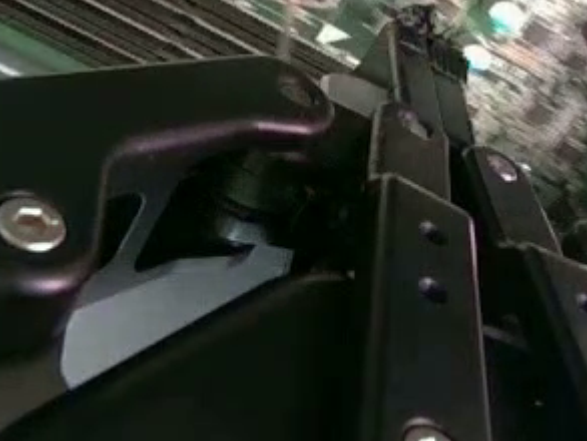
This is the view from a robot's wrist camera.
> how far apart the thin metal locking lever at (x=291, y=19) and the spot at pixel (x=51, y=121)
Measure in centimetres. A rough figure will do. Write numbers in words.
Fourteen centimetres
> the depth at the thin metal locking lever at (x=291, y=19), in centimetres? A rough figure will do. Write numbers in words.
Twenty-two centimetres
> From the camera's viewpoint, is the spot at pixel (x=89, y=141) closer in than the spot at pixel (x=21, y=23)?
Yes
> distance from camera to the spot at pixel (x=51, y=121), in centimetres? A rough figure will do. Write numbers in words.
Nine centimetres
